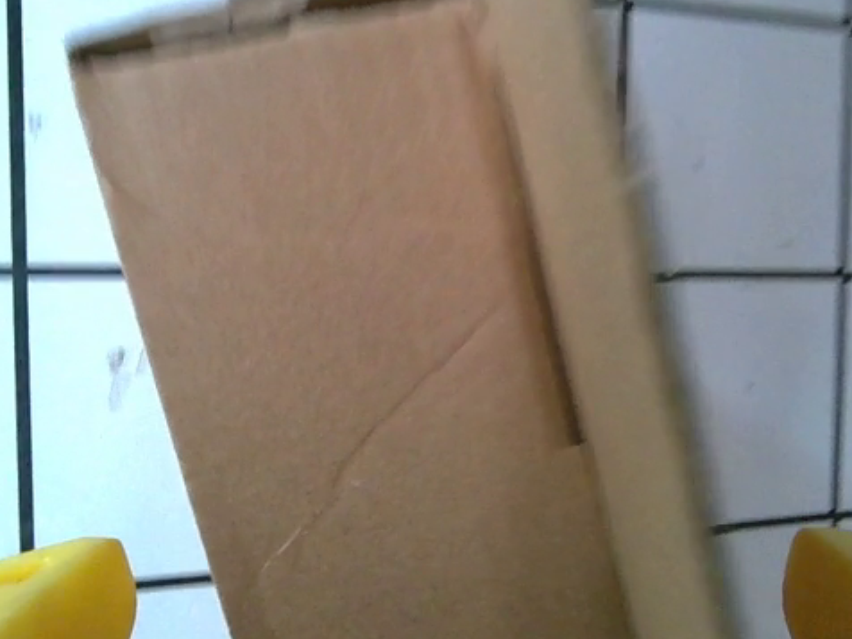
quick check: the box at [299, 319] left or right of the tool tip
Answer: Left
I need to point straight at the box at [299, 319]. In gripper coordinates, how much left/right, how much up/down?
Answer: 1.8 cm left, 3.4 cm up
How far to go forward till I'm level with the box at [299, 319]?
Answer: 0.6 cm
